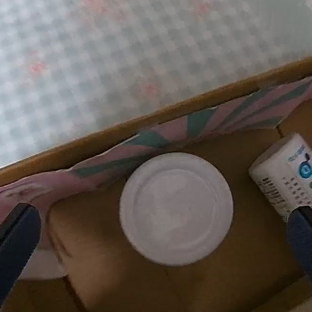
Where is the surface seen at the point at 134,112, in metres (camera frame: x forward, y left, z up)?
(0.206, 0.015, 0.031)

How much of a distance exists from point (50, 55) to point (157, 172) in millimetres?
131

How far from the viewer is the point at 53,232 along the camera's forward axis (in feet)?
0.624

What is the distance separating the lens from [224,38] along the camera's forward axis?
218mm

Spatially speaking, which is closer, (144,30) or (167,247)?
(167,247)

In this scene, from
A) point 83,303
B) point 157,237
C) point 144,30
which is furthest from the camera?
point 144,30

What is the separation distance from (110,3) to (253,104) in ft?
0.495

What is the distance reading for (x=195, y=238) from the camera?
15.5cm

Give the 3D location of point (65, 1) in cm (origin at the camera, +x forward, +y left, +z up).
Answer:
(21.7, 7.9, 13.0)

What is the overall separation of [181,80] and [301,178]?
111 millimetres

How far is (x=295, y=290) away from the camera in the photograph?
0.607 feet

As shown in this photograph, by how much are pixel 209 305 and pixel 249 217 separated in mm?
71

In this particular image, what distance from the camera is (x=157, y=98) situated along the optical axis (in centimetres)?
20.8

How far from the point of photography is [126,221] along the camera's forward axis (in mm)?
151

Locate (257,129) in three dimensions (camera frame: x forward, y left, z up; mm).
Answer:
(206, -75, 19)

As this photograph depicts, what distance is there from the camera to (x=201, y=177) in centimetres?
15.9

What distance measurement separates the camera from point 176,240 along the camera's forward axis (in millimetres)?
154

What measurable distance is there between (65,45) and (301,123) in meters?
0.199

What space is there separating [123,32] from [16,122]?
10.8cm

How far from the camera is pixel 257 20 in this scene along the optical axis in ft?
0.729

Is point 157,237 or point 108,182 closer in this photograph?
point 157,237

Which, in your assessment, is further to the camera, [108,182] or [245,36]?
[245,36]

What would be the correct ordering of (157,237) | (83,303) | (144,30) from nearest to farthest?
(157,237)
(83,303)
(144,30)
